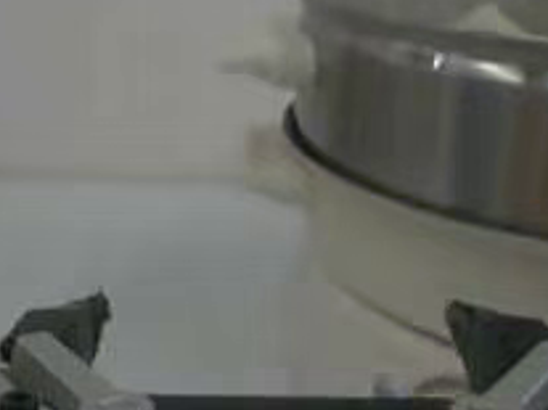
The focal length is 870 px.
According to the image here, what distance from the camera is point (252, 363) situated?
0.523 meters

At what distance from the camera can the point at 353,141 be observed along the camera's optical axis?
0.353m

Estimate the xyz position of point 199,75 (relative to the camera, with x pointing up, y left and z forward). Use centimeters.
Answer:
(11.2, 6.4, 74.0)

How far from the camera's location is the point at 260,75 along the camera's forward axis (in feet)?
1.284

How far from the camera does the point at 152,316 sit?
1.852ft

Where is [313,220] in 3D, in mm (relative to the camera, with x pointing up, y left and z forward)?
(-6, -18, 402)

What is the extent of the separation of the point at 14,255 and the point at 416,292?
361 mm

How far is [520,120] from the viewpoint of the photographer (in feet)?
0.983

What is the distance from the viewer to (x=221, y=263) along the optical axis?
2.075ft

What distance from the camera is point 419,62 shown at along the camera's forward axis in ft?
1.040

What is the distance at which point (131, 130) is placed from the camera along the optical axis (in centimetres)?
75.3

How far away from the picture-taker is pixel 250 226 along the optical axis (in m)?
0.691

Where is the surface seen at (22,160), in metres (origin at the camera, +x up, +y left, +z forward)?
(0.040, 0.220, 0.754)
